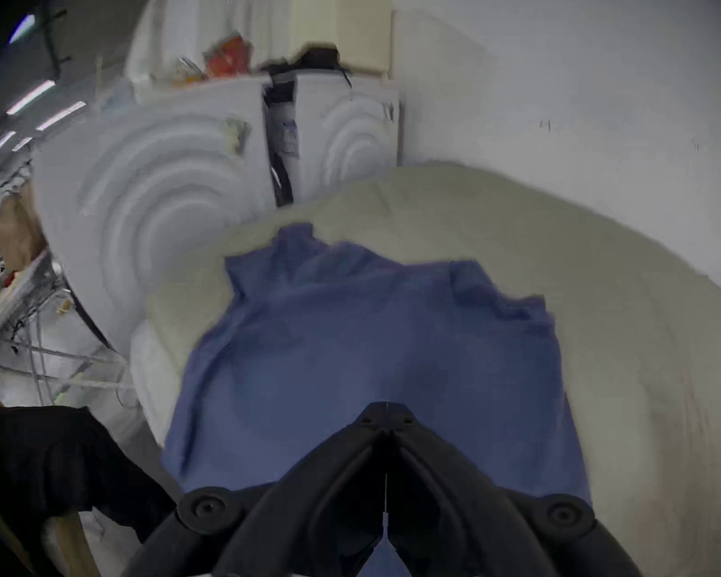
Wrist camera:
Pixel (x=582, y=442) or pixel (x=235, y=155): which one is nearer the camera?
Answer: Pixel (x=582, y=442).
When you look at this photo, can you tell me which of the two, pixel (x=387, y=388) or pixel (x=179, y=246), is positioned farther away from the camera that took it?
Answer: Pixel (x=179, y=246).
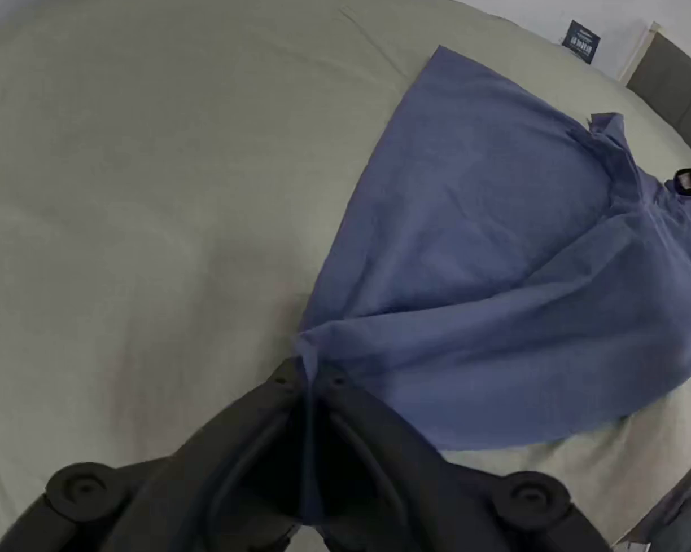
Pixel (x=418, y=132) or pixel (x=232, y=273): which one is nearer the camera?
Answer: Pixel (x=232, y=273).
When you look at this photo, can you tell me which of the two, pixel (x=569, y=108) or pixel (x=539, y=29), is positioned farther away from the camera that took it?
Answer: Pixel (x=539, y=29).
